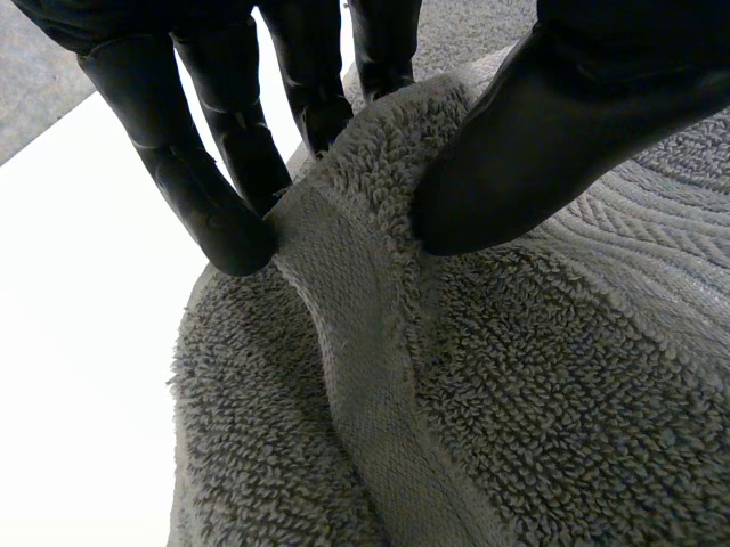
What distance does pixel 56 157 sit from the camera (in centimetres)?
39.9

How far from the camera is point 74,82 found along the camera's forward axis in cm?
49.4

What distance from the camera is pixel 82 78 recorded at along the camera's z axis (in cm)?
49.7

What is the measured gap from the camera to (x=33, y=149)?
439 millimetres

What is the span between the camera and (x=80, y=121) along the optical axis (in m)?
0.436

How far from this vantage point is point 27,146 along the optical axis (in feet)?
1.474

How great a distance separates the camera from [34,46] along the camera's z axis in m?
0.463
